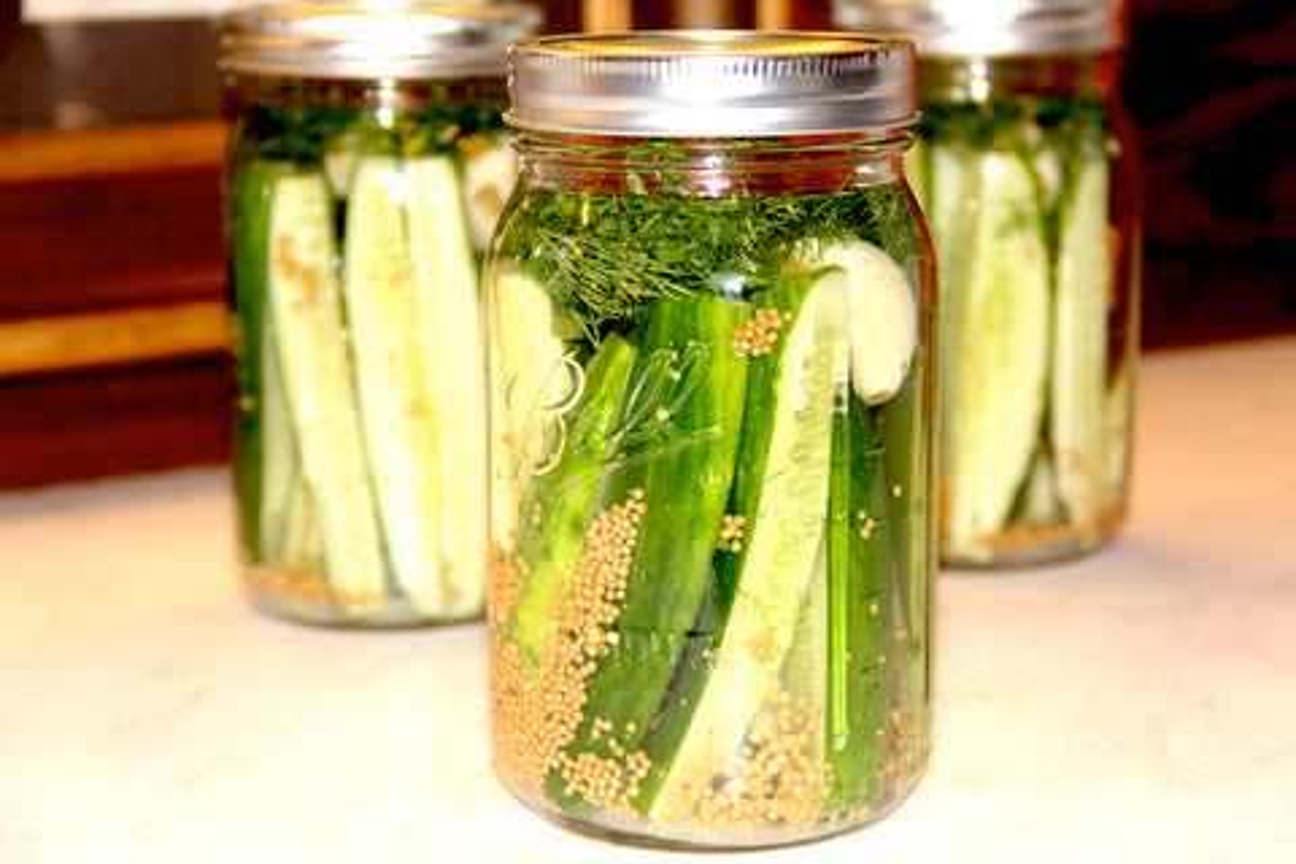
Bigger in real life: the pale green cucumber flesh at (770, 552) or the glass mason jar at (714, 438)?
glass mason jar

What width must the gripper clear to close on the glass mason jar at (714, 438), in centimeters? Just the number.
9.5

Give an estimate of the overall length of the silver metal jar lid at (711, 85). Answer in centimeters. Just the number.
8.6

